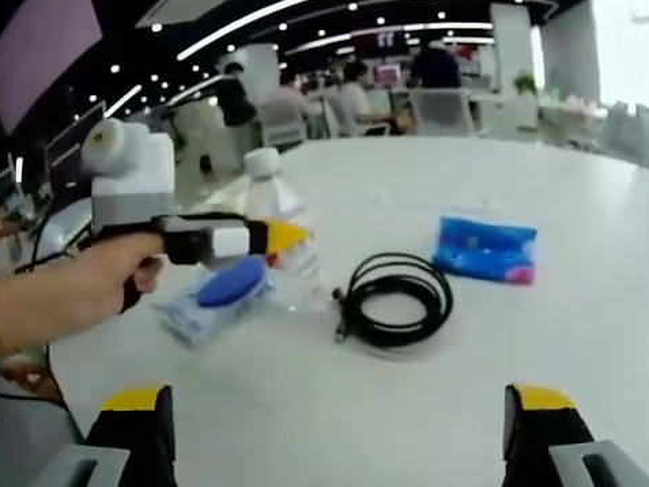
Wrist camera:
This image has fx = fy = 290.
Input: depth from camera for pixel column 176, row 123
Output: 460.3 cm.
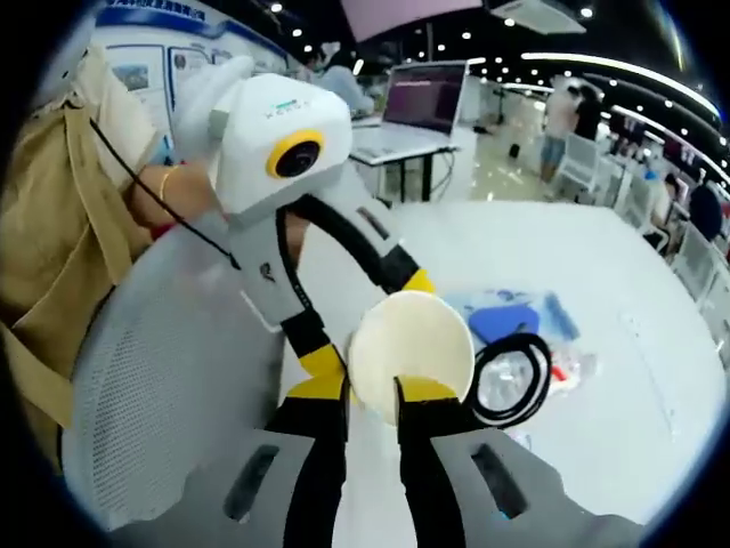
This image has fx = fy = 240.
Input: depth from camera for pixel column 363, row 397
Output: 10.2 cm.
